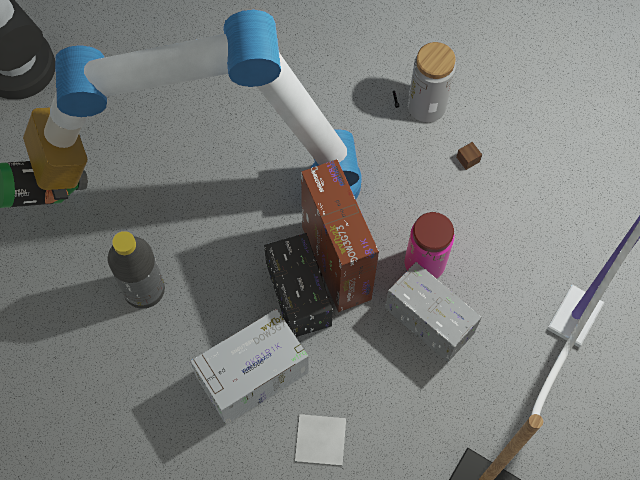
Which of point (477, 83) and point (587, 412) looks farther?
point (477, 83)

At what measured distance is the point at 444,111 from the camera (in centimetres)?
170.2

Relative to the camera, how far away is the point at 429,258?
1.512 meters

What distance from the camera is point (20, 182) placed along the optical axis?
4.857 feet

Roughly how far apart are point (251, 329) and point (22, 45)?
1.889 feet

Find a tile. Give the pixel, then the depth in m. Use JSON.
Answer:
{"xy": [320, 440], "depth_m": 1.507}

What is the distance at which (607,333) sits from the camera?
61.99 inches

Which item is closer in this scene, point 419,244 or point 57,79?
point 57,79

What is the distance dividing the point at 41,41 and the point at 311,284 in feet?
1.899

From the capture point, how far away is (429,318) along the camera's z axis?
1.497 m

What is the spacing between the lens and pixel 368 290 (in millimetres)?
1545

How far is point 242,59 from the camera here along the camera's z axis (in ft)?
4.067

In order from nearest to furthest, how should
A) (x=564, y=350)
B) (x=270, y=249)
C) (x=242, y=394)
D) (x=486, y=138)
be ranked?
(x=564, y=350)
(x=242, y=394)
(x=270, y=249)
(x=486, y=138)

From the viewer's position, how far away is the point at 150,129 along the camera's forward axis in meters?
1.703

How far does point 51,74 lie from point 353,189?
538 millimetres

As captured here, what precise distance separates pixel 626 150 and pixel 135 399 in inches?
34.02

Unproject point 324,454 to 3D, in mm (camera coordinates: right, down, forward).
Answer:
(6, 305, 1499)

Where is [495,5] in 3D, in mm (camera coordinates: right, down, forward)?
(300, -401, 1800)
